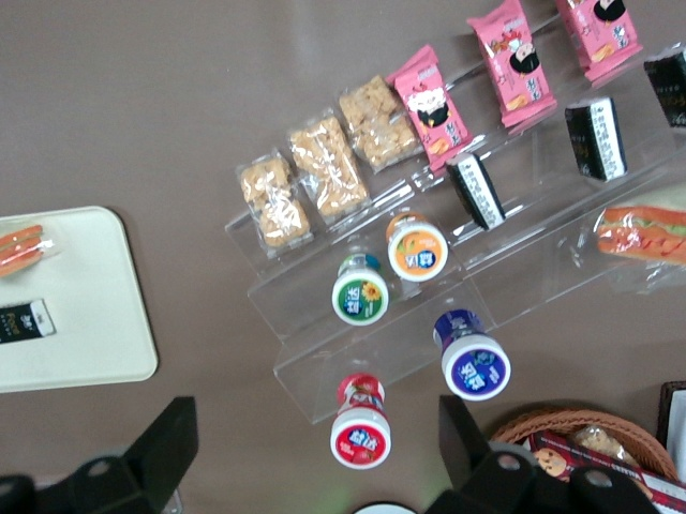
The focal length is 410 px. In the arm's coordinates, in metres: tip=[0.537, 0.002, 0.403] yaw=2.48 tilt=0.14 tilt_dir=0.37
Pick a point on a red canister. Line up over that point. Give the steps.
Red canister: at (360, 433)
Going straight down, the gripper lands at: (362, 223)
Gap right in the image ≈ 0.005 m
Gap up in the image ≈ -0.155 m
Image right, in the arm's axes = (cos(yaw), sin(yaw)) = (cos(2.48), sin(2.48)) = (-0.789, 0.614)
Image up, in the arm's axes = (-sin(yaw), cos(yaw)) = (-0.614, -0.789)
Move = gap right * image right + gap up * image up = 0.005 * (-0.789, 0.614) + (-0.155) * (-0.614, -0.789) = (0.091, 0.125) m
Target = tip + move = (0.537, 0.002) + (0.091, 0.125) = (0.628, 0.127) m
Length of the move = sqrt(0.091^2 + 0.125^2) = 0.155 m
Lined up before moving (within 0.02 m)? 0.155 >= 0.02, so no
